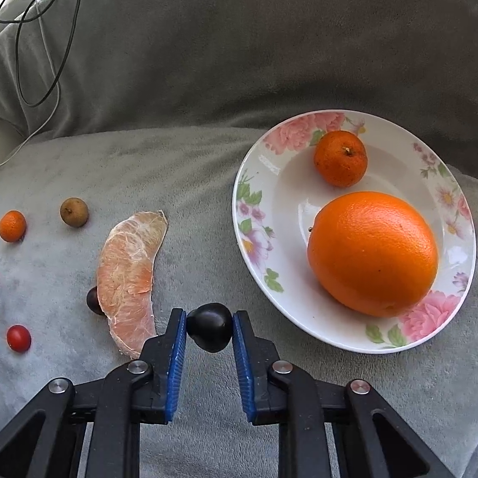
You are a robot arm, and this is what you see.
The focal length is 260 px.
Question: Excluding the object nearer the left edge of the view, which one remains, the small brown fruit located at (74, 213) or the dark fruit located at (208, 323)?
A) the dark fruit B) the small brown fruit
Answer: A) the dark fruit

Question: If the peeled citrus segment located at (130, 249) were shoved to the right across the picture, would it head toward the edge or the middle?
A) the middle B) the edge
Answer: A) the middle

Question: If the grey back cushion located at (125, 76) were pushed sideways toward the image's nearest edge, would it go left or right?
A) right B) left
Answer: B) left

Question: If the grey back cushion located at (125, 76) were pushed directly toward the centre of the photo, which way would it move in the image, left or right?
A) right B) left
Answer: A) right

